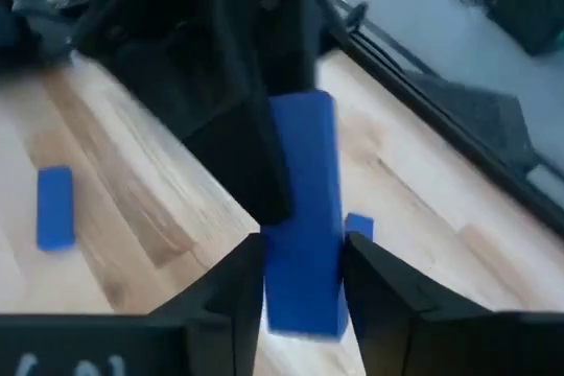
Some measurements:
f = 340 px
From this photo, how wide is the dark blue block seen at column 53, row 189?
Approx. 2.9 cm.
